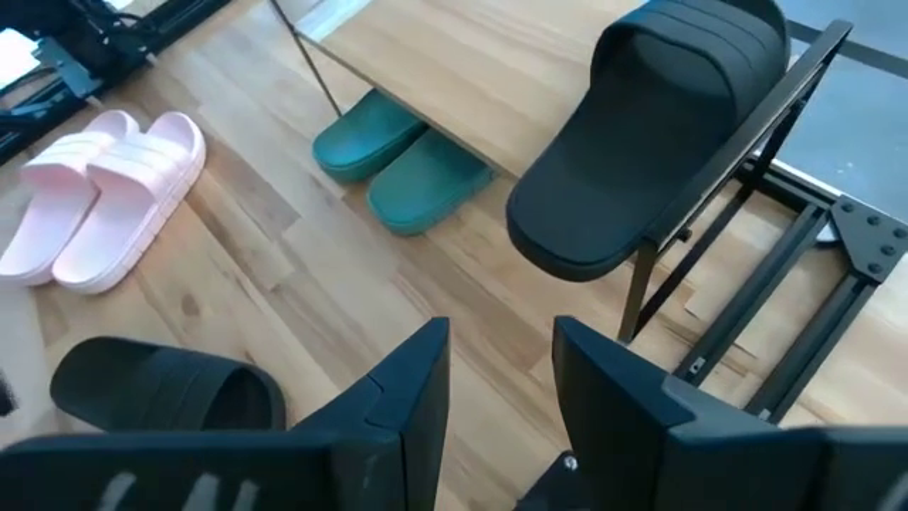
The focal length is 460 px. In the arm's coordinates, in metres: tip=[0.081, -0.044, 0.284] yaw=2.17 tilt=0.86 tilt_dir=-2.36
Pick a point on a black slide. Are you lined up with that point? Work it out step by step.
Black slide: pixel (691, 54)
Where the gripper would land, going straight down: (548, 448)
Offset right in the image ≈ 0.110 m
Offset up in the image ≈ 0.206 m
Image right, in the arm's axes = (cos(yaw), sin(yaw)) = (cos(2.17), sin(2.17)) = (-0.564, 0.826)
Image up, in the arm's axes = (-sin(yaw), cos(yaw)) = (-0.826, -0.564)
Move = offset right × image right + offset up × image up = 0.110 × (-0.564, 0.826) + 0.206 × (-0.826, -0.564) = (-0.232, -0.025) m
Goal = tip + move = (0.081, -0.044) + (-0.232, -0.025) = (-0.151, -0.069) m
Distance to move = √((-0.232)² + (-0.025)²) = 0.233 m
Lined up (within 0.02 m)? 0.233 ≥ 0.02, so no
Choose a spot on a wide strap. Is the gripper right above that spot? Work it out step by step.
Wide strap: pixel (707, 27)
Where the gripper would land, going straight down: (548, 448)
Offset right in the image ≈ 0.117 m
Offset up in the image ≈ 0.210 m
Image right, in the arm's axes = (cos(yaw), sin(yaw)) = (cos(2.17), sin(2.17)) = (-0.564, 0.826)
Image up, in the arm's axes = (-sin(yaw), cos(yaw)) = (-0.826, -0.564)
Move = offset right × image right + offset up × image up = 0.117 × (-0.564, 0.826) + 0.210 × (-0.826, -0.564) = (-0.239, -0.022) m
Goal = tip + move = (0.081, -0.044) + (-0.239, -0.022) = (-0.158, -0.066) m
Distance to move = √((-0.239)² + (-0.022)²) = 0.240 m
Lined up (within 0.02 m)? 0.240 ≥ 0.02, so no
